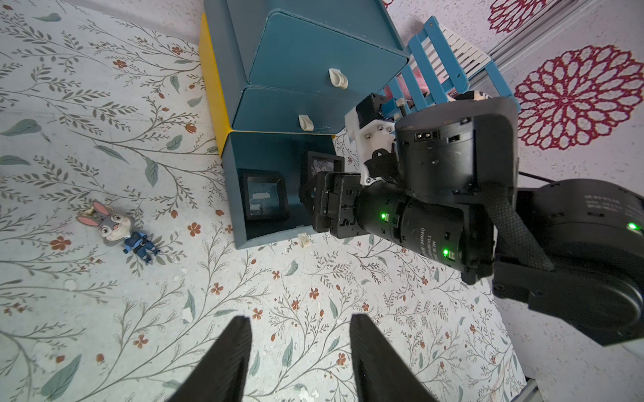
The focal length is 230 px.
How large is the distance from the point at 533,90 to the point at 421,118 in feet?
2.185

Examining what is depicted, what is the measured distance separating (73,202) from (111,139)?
3.33 inches

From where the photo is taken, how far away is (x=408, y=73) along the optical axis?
50.5 centimetres

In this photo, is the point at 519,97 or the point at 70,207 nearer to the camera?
the point at 70,207

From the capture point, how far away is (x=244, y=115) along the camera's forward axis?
0.268 meters

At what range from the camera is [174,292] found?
26.4 cm

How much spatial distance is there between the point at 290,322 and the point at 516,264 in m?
0.265

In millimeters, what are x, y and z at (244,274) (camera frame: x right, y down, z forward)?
(-85, 97, 307)

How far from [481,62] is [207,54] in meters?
0.672

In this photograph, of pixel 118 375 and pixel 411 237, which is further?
pixel 118 375

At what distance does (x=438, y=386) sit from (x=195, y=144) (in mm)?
574

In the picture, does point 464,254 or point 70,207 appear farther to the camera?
point 70,207

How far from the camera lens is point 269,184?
14.44 inches

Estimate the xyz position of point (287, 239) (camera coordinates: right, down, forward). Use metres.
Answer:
(-0.028, 0.058, 0.343)

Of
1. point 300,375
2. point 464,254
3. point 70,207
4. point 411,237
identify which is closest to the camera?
point 464,254

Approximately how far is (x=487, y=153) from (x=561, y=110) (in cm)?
65.0

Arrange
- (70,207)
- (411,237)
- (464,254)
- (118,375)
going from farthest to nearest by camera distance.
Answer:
(70,207), (118,375), (411,237), (464,254)

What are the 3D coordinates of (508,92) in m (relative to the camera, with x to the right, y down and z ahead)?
(0.524, -0.255, 0.578)

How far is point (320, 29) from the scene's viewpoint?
19.7cm

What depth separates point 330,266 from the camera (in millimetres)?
381

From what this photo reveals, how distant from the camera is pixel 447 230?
173mm

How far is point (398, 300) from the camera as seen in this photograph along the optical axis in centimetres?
43.1

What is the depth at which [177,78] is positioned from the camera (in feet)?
1.178
